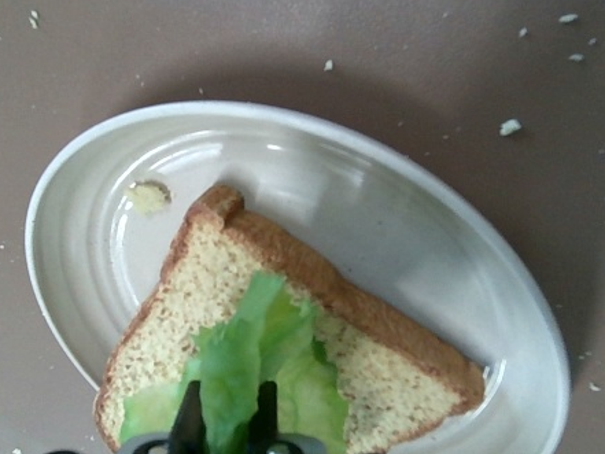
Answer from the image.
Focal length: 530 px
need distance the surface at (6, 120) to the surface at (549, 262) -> 7.9 inches
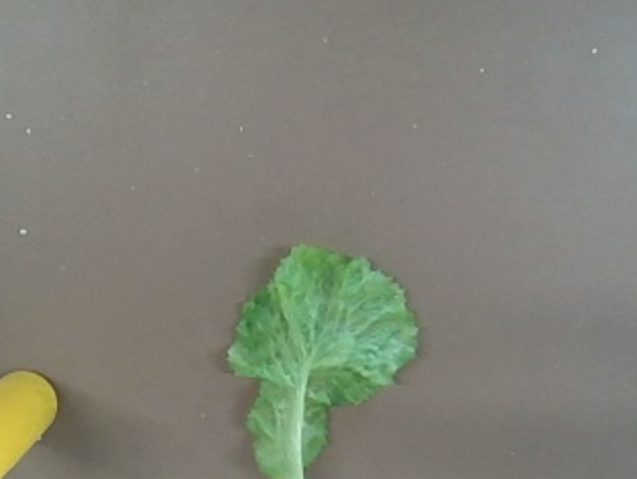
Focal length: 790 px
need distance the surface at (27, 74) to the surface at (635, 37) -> 15.5 inches
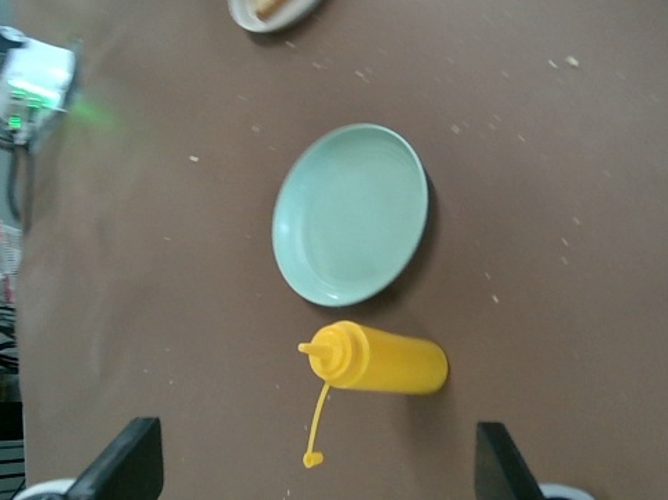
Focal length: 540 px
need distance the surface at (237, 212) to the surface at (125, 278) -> 9.7 inches
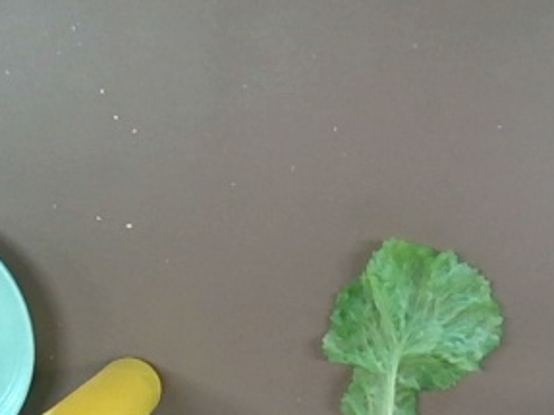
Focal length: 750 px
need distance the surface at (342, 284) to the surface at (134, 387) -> 6.3 inches
